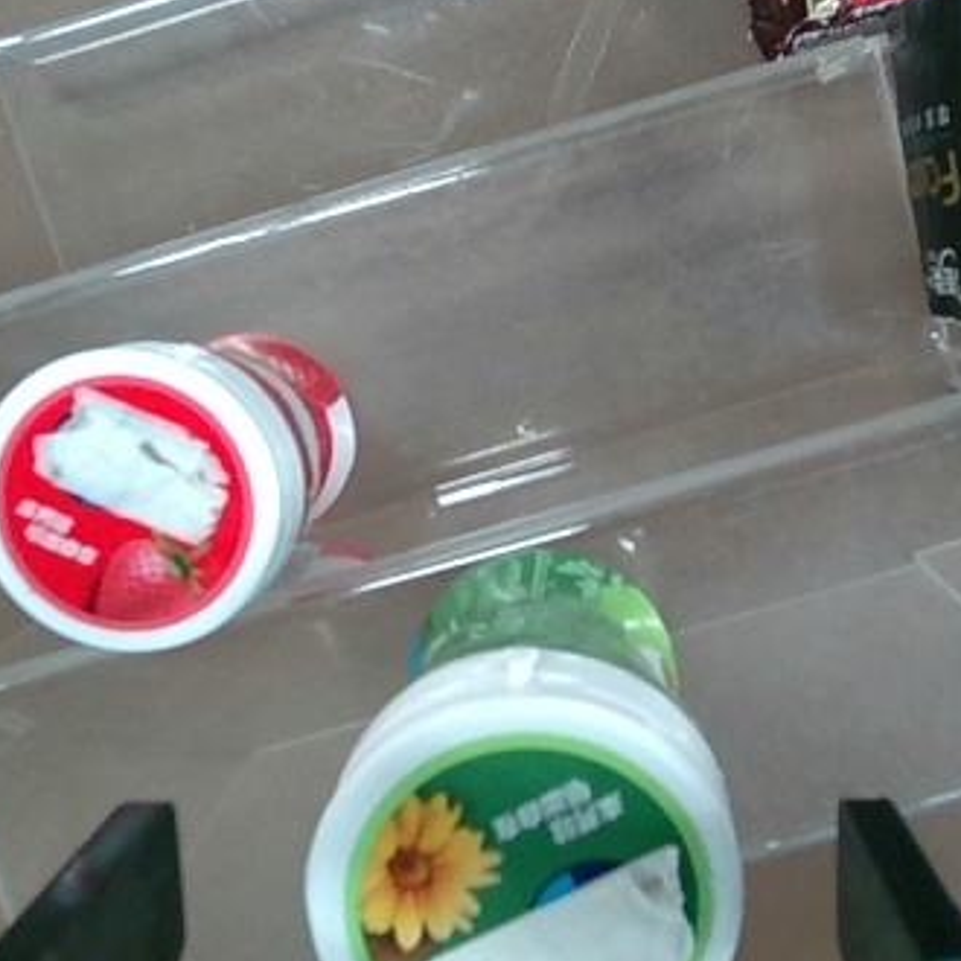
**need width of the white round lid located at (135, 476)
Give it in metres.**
0.054 m

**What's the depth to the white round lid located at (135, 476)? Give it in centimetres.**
19.2 cm

